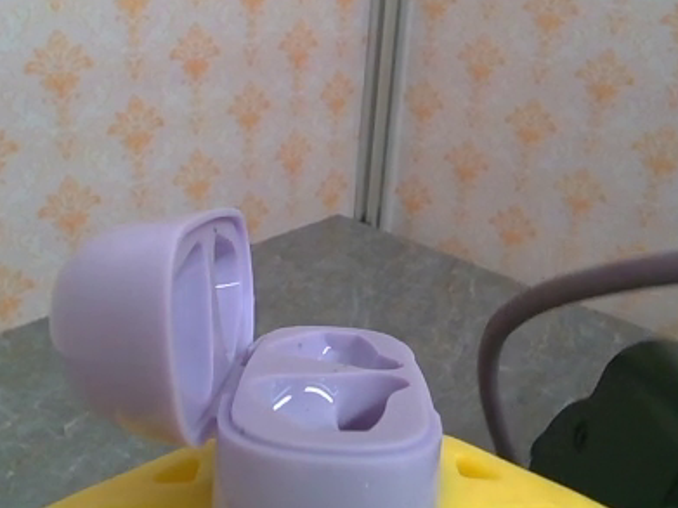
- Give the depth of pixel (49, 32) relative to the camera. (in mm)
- Somewhere near 532mm.
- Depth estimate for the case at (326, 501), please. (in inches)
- Roughly 2.1in from the viewpoint.
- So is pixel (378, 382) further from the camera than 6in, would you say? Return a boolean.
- false
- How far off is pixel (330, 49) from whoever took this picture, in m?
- Around 0.790m.
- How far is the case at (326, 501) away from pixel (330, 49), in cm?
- Looks like 78.1cm.
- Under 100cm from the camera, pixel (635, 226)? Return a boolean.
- true
